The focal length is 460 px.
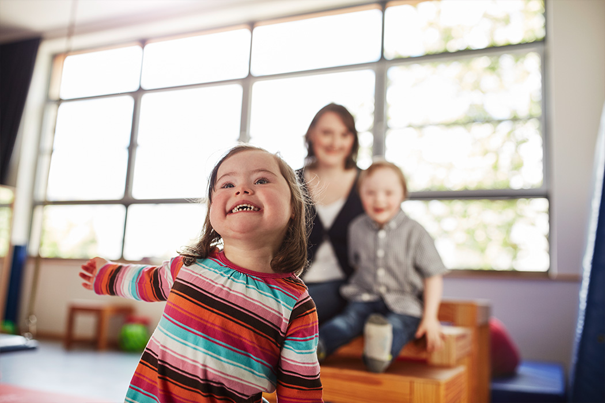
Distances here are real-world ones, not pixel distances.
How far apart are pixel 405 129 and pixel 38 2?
261 centimetres

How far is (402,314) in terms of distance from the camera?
3.66 ft

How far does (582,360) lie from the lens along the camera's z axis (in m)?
1.31

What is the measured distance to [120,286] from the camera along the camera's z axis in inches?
23.3

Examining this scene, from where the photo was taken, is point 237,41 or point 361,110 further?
point 361,110

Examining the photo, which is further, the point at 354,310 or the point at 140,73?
the point at 140,73

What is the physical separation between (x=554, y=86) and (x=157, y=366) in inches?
112

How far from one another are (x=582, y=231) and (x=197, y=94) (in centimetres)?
228

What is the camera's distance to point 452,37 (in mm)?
3045

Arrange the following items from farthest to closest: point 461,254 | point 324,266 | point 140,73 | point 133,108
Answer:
point 461,254 → point 133,108 → point 140,73 → point 324,266

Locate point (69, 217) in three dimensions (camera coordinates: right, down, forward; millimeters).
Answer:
(-1207, 82, 2404)

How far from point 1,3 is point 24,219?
133 inches

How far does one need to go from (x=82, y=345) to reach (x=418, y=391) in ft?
10.3

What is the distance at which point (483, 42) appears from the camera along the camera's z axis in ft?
9.80

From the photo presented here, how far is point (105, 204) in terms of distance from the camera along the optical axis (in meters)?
3.29

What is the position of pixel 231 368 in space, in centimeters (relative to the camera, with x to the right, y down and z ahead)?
(-8, 18, 50)

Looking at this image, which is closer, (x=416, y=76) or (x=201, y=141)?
(x=201, y=141)

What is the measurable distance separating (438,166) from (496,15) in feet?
3.48

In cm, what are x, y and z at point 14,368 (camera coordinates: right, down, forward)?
(-135, 78, 218)

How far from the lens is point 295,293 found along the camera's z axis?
559mm

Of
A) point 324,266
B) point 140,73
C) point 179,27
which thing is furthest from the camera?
point 140,73

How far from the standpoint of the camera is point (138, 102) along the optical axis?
1.91 metres

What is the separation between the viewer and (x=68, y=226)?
89.7 inches
